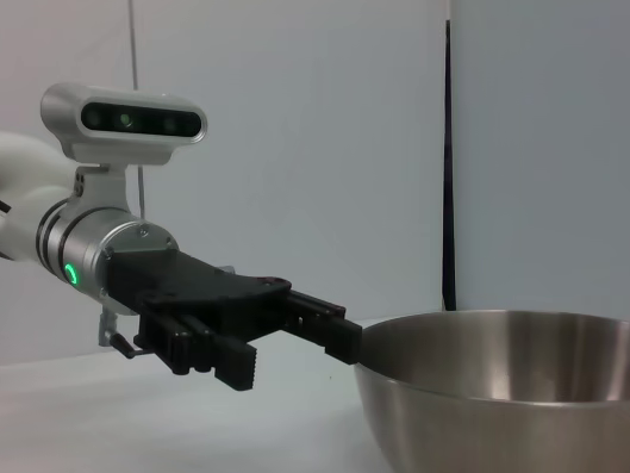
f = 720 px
In this photo, of the spot at pixel <148, 429> and the spot at pixel <245, 79>, the one closer to the camera is the spot at pixel <148, 429>.
The spot at pixel <216, 57> sits 32 in from the camera.
Subtracting the depth of the spot at pixel <286, 429> from that of the spot at pixel <267, 93> gives 11 in.
Looking through the camera, the spot at pixel <450, 45> is about 37 in away.
From where the picture was taken, the spot at pixel <61, 456> is about 20 in away.
